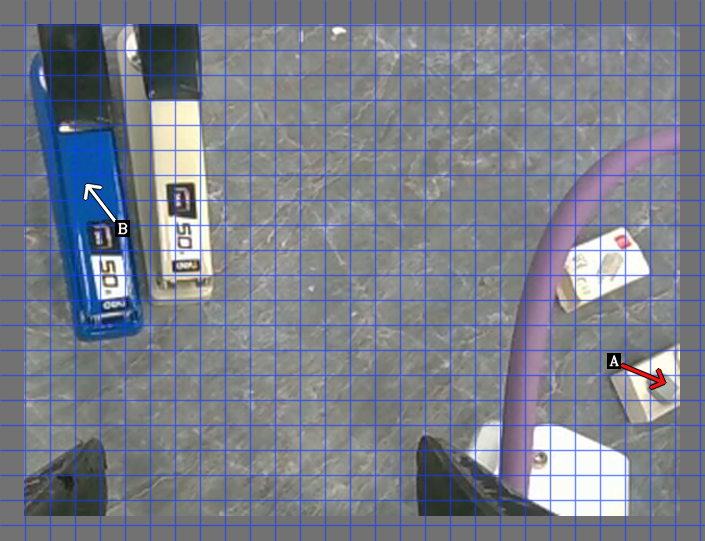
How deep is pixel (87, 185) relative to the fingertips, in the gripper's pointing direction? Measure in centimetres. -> Ignoring sideways offset, pixel (87, 185) is ahead of the fingertips along the approach axis by 19.4 cm.
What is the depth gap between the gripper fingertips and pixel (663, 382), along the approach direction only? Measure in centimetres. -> Pixel (663, 382) lies ahead of the gripper tips, along the gripper axis, by 18.7 cm.
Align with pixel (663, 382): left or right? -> Relative to the end effector, pixel (663, 382) falls on the right.
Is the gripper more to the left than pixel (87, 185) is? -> no
